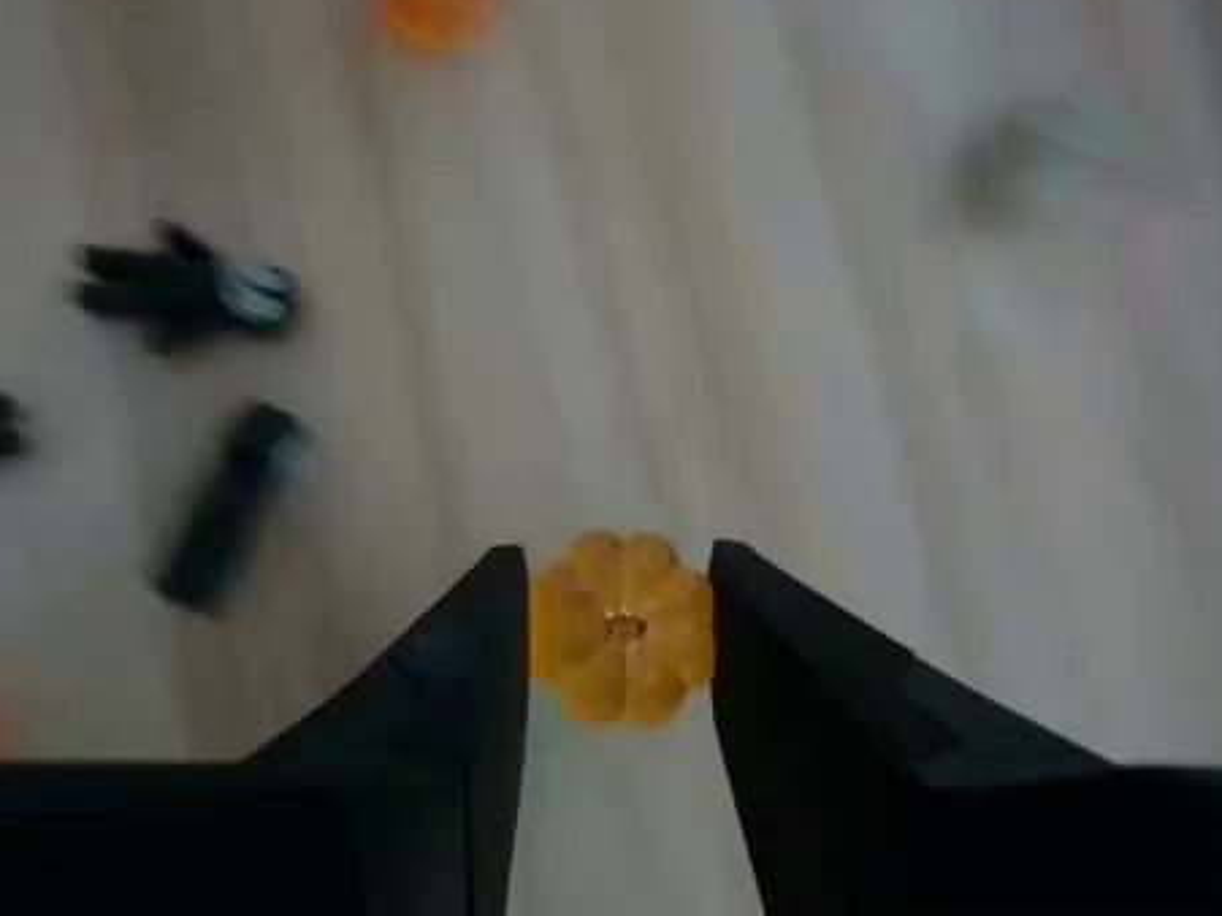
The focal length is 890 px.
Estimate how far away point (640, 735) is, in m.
0.160
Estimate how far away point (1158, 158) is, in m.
0.203
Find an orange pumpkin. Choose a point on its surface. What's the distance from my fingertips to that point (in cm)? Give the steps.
Where the fingertips would meet: pixel (613, 584), depth ≈ 10.9 cm
Orange pumpkin: pixel (621, 640), depth ≈ 10.2 cm
Ahead = object depth - fingertip depth = 10.2 - 10.9 = -0.7 cm
Right of the fingertips ≈ 0.0 cm
Down from the fingertips ≈ 0.5 cm
Total distance = √(ahead² + right² + down²) = √((-0.7)² + 0.0² + 0.5²) = 0.9 cm
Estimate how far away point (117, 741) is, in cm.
13.9
